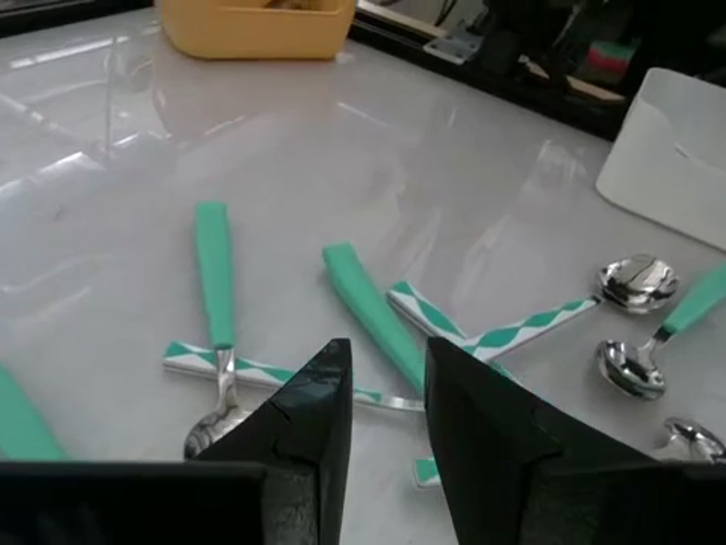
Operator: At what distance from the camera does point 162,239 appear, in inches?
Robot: 11.0 in
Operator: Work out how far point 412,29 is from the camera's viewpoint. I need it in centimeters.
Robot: 63.6 cm
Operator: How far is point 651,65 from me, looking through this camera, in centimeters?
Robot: 82.4 cm
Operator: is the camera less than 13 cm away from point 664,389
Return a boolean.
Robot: false
